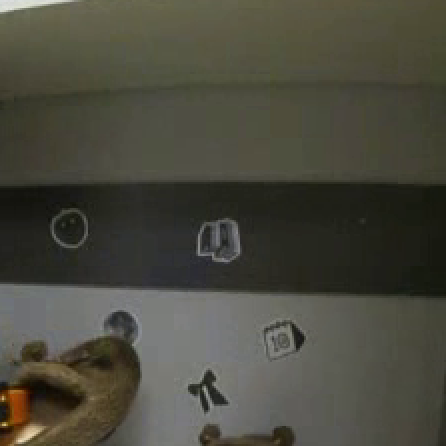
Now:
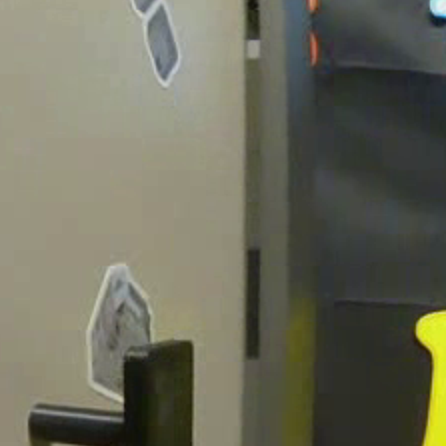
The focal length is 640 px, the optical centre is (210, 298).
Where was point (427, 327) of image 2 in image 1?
out of view
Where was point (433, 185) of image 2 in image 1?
out of view
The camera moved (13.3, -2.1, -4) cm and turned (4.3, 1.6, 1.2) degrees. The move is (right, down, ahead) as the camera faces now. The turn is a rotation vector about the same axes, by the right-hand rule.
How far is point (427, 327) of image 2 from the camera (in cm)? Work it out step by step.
Match in image 1: out of view, so can't triangulate
Depth ~ 91.4 cm
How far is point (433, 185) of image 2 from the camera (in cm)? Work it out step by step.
Match in image 1: out of view, so can't triangulate
Depth ~ 91.6 cm
